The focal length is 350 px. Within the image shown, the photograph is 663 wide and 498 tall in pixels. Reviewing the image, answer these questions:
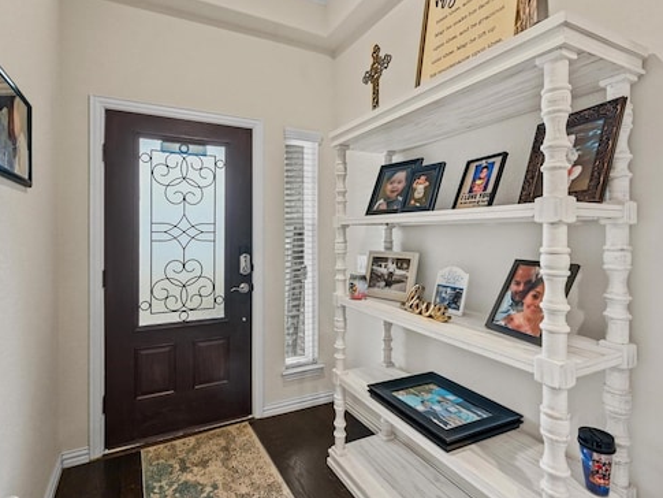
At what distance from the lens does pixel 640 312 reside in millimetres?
1222

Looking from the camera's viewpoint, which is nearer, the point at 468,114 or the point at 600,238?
the point at 600,238

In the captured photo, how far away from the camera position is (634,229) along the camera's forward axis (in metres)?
1.22

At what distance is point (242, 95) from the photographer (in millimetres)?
2448

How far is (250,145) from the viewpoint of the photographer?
250 centimetres

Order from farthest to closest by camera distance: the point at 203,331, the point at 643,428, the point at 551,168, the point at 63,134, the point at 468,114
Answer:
the point at 203,331 > the point at 63,134 > the point at 468,114 > the point at 643,428 > the point at 551,168

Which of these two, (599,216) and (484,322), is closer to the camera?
(599,216)

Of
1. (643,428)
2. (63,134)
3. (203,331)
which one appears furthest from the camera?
(203,331)

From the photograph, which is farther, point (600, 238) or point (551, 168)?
point (600, 238)

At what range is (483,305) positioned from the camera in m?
1.70

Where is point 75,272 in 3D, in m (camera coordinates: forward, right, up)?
(1.99, -1.53, -0.14)

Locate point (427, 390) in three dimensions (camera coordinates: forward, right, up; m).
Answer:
(1.76, 0.45, -0.67)

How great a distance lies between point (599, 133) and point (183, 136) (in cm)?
216

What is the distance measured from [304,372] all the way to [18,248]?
2.02 meters

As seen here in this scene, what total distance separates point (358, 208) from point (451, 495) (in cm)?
169

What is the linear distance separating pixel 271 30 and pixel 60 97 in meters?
1.46

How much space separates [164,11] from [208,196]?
1232mm

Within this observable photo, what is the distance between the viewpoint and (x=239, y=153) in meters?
2.46

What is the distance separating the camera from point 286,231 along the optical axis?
8.83ft

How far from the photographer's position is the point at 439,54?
1781 millimetres

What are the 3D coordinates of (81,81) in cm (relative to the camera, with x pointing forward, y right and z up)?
(196, -150, 100)

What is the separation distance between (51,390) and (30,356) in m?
0.53

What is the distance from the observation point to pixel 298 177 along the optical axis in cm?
274
